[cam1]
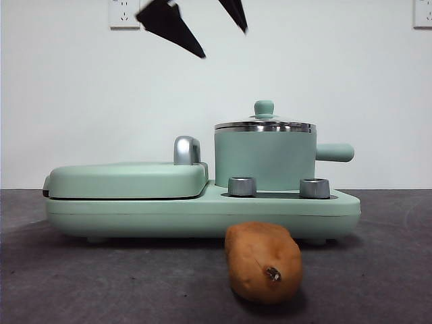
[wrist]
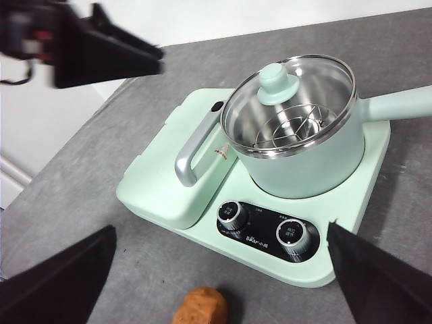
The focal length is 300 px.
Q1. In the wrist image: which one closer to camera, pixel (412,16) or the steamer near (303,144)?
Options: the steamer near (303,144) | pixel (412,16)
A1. the steamer near (303,144)

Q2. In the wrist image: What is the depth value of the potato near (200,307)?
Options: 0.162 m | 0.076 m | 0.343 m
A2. 0.343 m

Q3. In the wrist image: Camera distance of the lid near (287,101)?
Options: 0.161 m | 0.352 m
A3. 0.352 m

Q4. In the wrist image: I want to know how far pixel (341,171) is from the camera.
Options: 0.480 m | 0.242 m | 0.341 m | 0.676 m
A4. 0.341 m

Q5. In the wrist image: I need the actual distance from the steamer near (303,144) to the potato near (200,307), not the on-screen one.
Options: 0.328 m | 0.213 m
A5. 0.213 m

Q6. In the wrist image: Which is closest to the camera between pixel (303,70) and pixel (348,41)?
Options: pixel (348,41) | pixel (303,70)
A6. pixel (303,70)

